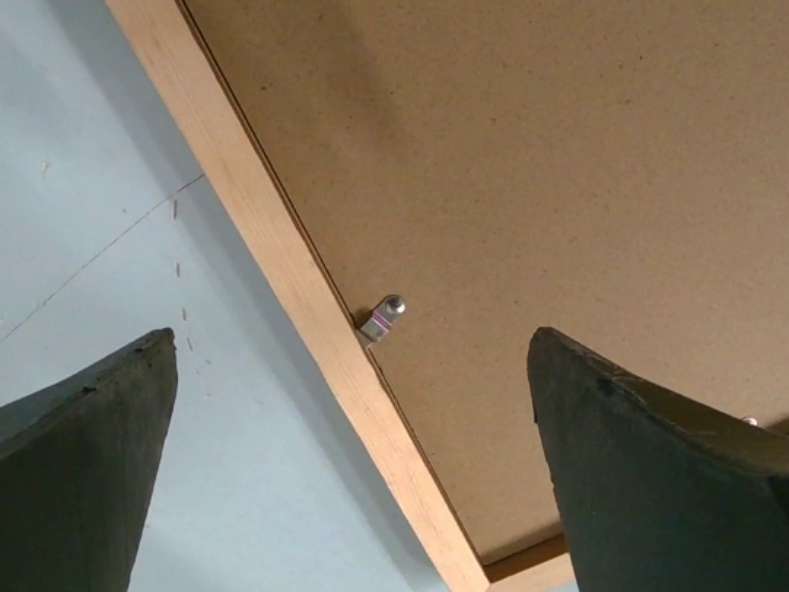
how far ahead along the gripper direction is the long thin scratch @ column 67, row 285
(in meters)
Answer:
0.038 m
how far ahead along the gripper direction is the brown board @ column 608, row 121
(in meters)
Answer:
0.068 m
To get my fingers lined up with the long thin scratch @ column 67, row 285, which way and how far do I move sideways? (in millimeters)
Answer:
left: 88 mm
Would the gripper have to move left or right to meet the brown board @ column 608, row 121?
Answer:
right
